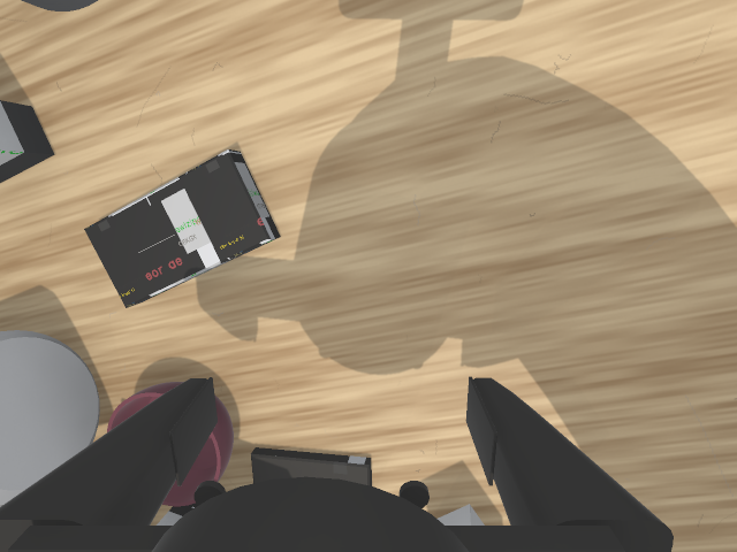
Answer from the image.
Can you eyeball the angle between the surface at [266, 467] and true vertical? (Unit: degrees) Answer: 90 deg.
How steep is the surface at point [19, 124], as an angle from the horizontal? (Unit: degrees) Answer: 90 deg.
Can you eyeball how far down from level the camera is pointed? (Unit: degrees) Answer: 74 deg.
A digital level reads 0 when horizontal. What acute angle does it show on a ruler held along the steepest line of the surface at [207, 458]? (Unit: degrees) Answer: 0 deg.
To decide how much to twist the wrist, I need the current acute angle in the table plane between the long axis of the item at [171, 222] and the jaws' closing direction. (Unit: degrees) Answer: 24 deg.
